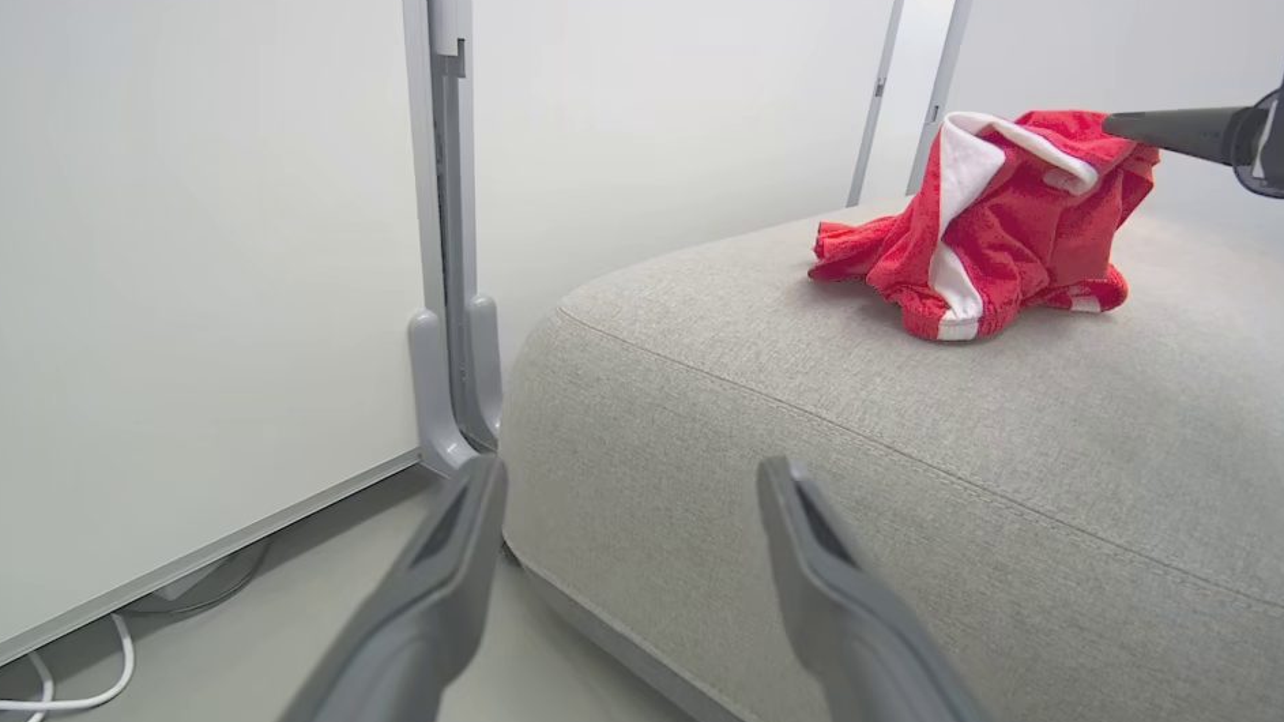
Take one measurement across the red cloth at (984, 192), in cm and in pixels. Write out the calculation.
Real span ≈ 12.4 cm
Edge pixels: (984, 116), (984, 334)
Span in the image = 334 - 116 = 218 px
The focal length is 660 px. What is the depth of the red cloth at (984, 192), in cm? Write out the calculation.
Distance from the camera = focal length · real span / span in the image = 660 · 12.4 / 218 = 37.5 cm
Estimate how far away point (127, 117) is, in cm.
44.3
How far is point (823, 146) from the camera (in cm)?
128.1
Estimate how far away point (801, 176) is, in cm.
125.6
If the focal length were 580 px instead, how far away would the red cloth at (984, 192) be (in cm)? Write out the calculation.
Distance from the camera = focal length · real span / span in the image = 580 · 12.4 / 218 = 33.0 cm
